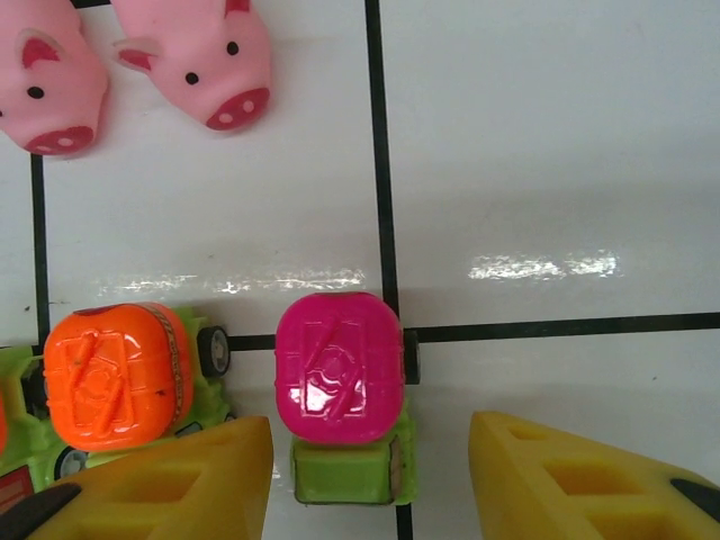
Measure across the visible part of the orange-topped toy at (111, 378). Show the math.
True size ~ 4.0 cm
Edge pixels: (47, 388), (228, 360)
Size in the image = sqrt((228 - 47)**2 + (388 - 360)**2) = 183 px
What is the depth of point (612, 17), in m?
0.110
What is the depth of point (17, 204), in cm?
12.9
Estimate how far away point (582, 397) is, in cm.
10.9
